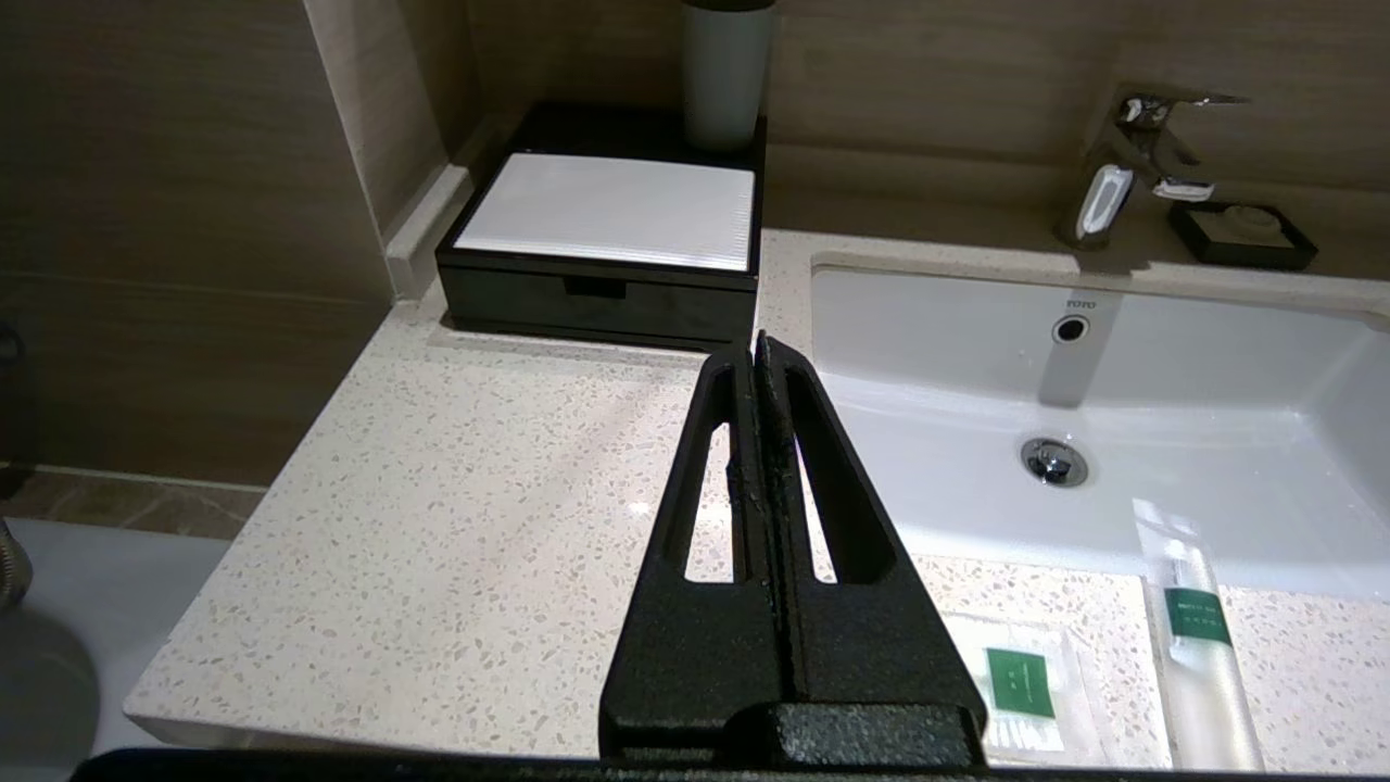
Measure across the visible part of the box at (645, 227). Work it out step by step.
Actual span ≈ 21.1 cm
Edges: (463, 211), (759, 237)
Span in the image = √((759 − 463)² + (237 − 211)²) = 297 px
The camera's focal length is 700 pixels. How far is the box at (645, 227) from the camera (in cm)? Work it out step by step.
Distance = focal length × actual span ÷ span in the image = 700 × 21.1 ÷ 297 = 49.7 cm
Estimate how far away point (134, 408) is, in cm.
65.7
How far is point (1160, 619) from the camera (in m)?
0.35
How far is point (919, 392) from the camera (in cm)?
66.7
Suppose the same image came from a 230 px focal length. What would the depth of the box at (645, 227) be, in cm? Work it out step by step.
Distance = focal length × actual span ÷ span in the image = 230 × 21.1 ÷ 297 = 16.3 cm
